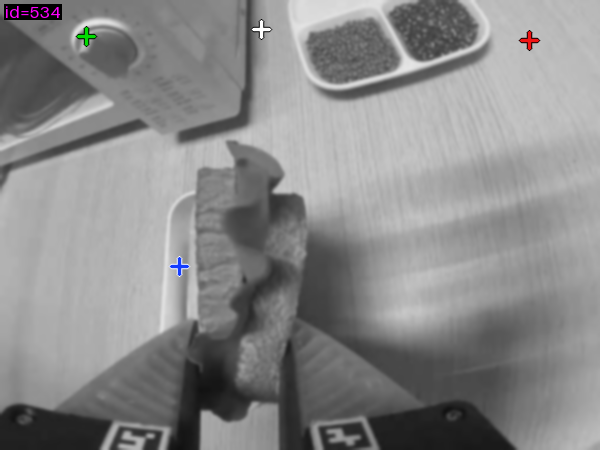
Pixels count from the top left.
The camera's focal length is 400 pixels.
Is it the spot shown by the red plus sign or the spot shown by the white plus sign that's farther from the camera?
spot shown by the white plus sign
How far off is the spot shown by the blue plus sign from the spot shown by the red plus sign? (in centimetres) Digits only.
31.9
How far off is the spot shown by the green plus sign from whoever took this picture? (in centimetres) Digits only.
18.2
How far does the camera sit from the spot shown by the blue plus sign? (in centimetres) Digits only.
24.4
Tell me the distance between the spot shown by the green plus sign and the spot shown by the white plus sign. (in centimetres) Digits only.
19.8
